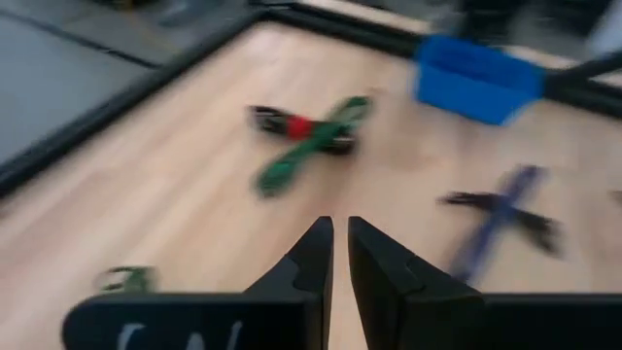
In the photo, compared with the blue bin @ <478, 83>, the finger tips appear lower.
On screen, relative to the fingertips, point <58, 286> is lower.
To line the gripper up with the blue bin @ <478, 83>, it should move 19 cm to the right and 3 cm up.
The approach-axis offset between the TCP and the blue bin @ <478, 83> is 31 cm.
